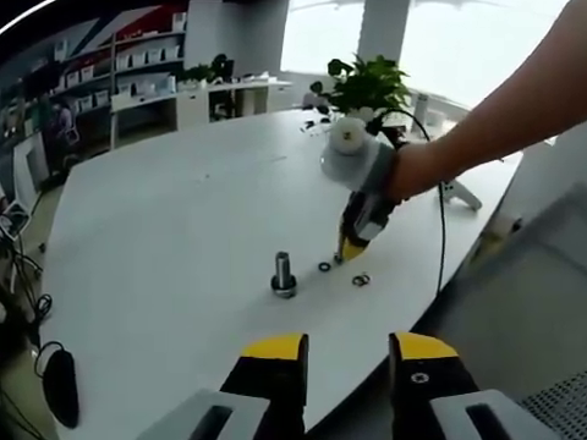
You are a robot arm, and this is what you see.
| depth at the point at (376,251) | 43.2 centimetres |
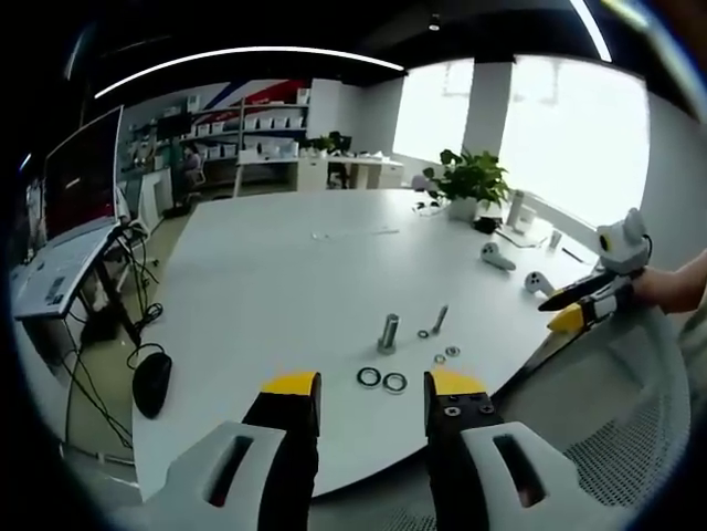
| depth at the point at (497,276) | 62.8 centimetres |
